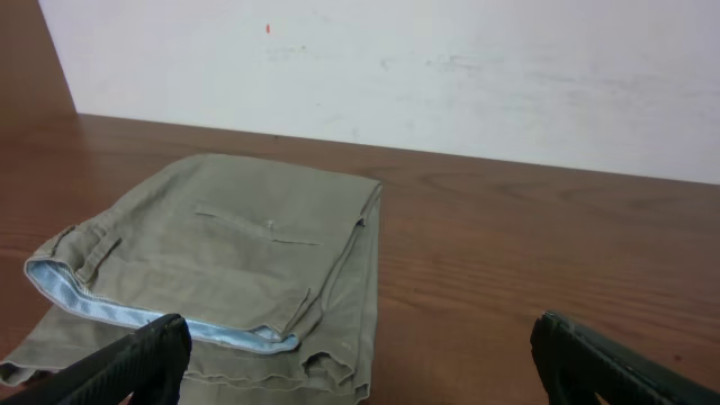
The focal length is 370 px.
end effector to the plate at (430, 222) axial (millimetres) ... Can't see any plate
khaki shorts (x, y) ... (225, 253)
